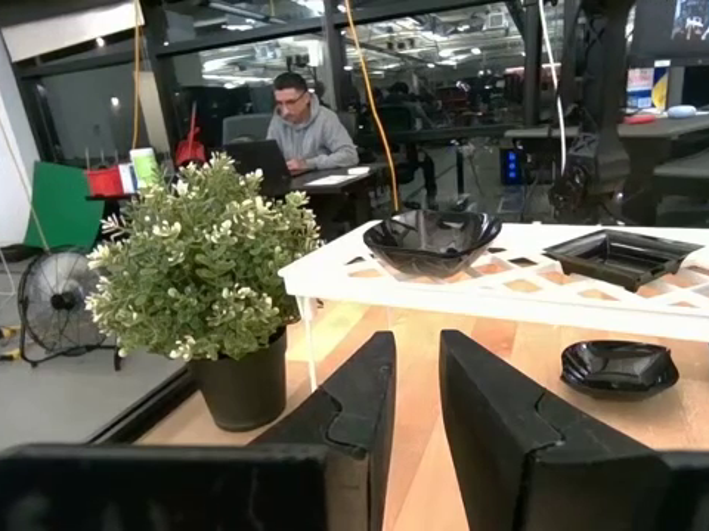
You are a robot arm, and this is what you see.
### To put the glossy black plate seen at (x=612, y=369) where the potted plant is, should it go right or left in the photo?
left

### Based on the photo, is the glossy black plate seen at (x=612, y=369) too wide to grip with fingers that open to 6 cm?
yes

